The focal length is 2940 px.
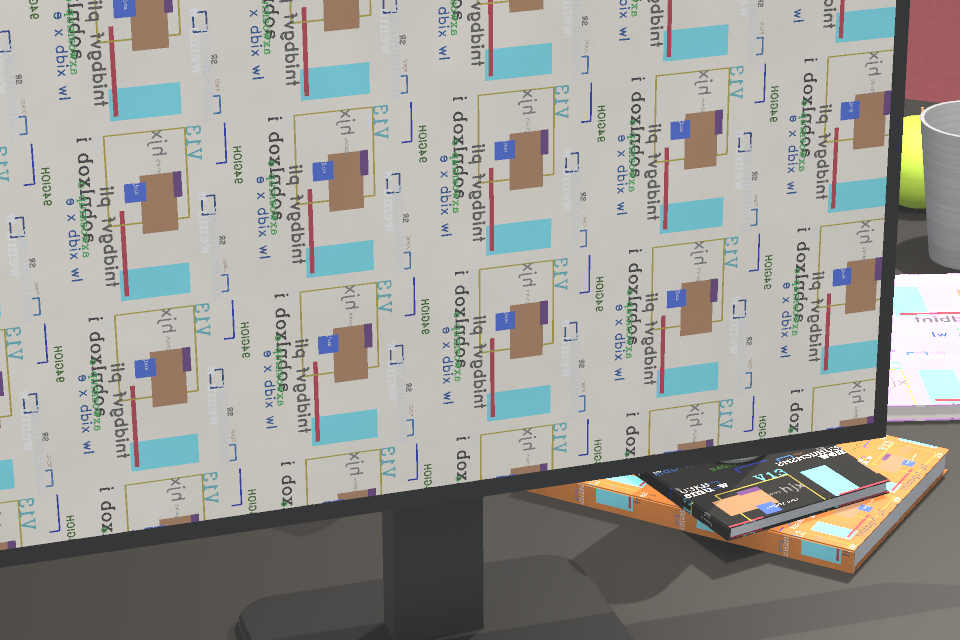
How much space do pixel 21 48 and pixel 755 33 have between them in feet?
1.351

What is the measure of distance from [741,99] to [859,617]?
0.342 m

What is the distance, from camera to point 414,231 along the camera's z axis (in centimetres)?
163.5

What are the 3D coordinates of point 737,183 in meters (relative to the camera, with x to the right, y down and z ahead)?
(0.147, -0.078, 1.684)

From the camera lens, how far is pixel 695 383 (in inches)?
68.03

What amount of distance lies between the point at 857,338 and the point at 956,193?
0.534 meters

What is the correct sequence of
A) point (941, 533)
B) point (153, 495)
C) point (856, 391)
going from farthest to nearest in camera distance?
point (941, 533), point (856, 391), point (153, 495)

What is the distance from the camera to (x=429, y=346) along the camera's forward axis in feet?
5.466

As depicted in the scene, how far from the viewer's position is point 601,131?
1645mm

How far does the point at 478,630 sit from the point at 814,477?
0.275 metres

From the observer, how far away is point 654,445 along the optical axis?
1.736 m

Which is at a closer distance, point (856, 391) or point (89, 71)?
point (89, 71)

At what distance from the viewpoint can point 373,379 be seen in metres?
1.664

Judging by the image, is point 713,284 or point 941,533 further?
point 941,533

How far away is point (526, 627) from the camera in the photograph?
176.4 centimetres

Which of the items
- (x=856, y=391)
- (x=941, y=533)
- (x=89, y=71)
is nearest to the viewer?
(x=89, y=71)

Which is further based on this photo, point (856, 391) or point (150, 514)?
point (856, 391)

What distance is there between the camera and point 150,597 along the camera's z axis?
182.1 centimetres

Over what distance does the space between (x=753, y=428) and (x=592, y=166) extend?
0.207 meters

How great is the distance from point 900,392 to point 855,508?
18.8 centimetres

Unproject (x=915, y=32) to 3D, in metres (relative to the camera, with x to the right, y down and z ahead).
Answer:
(0.820, -0.541, 5.537)

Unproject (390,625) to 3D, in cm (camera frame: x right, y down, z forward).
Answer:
(-5.3, 18.2, 175.5)

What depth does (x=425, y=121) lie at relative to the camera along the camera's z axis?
1.611 metres
